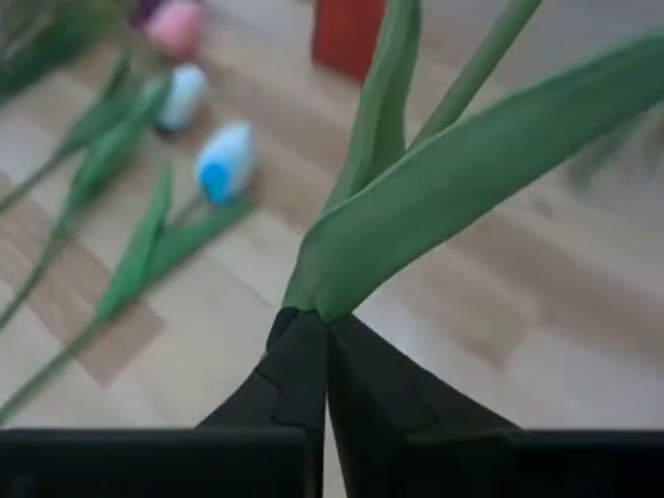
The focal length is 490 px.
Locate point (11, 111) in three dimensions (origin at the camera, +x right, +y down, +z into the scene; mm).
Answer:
(-241, -104, 342)

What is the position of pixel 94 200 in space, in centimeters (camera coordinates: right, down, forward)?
(-15.2, -3.1, 29.9)

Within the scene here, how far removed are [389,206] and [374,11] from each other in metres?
0.26

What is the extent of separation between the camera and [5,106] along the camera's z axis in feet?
1.13

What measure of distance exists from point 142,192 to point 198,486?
293mm

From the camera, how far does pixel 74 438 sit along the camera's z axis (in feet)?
0.11

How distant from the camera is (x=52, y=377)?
0.24 meters

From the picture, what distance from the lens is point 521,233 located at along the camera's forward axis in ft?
0.94

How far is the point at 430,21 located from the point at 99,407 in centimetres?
35.3

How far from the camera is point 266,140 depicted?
323mm

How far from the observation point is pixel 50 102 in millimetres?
346

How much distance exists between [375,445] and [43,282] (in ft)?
0.87

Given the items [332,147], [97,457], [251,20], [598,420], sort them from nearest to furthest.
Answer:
[97,457]
[598,420]
[332,147]
[251,20]

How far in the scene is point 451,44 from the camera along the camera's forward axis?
37.1 centimetres

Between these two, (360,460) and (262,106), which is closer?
(360,460)

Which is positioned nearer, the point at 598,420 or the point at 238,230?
the point at 598,420

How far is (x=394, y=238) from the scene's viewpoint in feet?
0.33

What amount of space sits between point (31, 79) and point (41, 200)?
126mm

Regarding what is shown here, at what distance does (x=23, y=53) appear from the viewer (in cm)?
35.7

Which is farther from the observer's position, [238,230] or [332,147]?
[332,147]

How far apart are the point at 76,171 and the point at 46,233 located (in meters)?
0.04

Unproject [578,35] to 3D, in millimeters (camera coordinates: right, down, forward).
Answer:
(177, -155, 373)

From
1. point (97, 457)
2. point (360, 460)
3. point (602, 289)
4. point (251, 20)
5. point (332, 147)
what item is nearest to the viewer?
point (97, 457)
